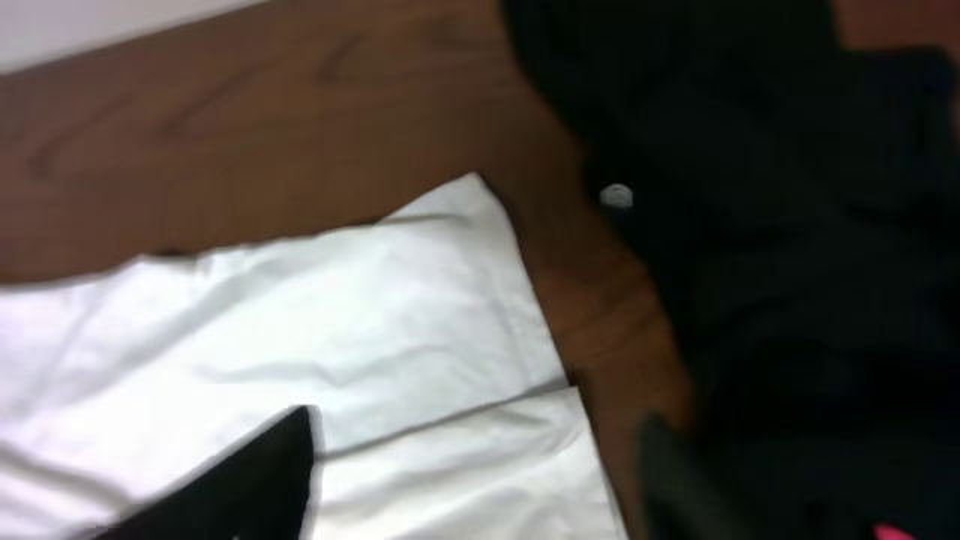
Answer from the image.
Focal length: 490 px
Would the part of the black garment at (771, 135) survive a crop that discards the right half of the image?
No.
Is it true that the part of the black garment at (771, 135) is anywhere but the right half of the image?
No.
